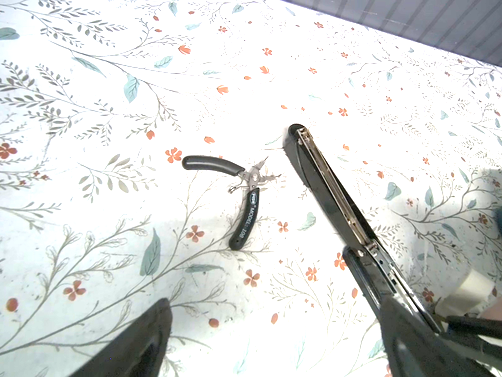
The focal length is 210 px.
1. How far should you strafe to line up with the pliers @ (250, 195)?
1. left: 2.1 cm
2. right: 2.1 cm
1
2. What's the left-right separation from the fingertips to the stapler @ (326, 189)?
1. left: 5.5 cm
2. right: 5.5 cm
2
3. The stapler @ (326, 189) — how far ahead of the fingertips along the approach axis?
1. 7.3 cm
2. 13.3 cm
2
